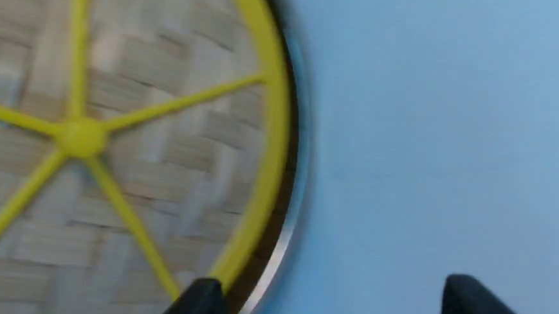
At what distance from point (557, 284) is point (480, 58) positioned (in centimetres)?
9.6

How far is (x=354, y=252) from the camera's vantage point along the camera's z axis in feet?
0.946

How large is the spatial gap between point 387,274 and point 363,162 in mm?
57

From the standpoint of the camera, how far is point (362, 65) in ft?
0.972

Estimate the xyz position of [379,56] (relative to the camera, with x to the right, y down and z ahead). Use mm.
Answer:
(50, -50, 290)

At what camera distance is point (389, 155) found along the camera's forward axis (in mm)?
283

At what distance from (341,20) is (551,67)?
12.1 cm

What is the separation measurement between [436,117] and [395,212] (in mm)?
50

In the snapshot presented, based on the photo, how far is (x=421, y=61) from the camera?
0.270m

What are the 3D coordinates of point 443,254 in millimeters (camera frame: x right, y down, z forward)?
(74, 44, 257)

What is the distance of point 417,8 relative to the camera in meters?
0.272

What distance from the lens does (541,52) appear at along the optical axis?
0.221m

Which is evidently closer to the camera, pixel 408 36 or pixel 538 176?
pixel 538 176

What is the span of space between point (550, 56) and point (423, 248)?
10.0 centimetres

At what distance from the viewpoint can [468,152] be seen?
246mm

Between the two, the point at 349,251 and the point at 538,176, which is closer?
the point at 538,176

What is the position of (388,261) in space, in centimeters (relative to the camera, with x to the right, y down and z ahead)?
(5.2, 5.0, 27.7)

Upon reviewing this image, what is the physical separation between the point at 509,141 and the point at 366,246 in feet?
0.293

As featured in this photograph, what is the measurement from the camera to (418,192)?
0.881 feet

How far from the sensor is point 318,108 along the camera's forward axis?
30.9 centimetres
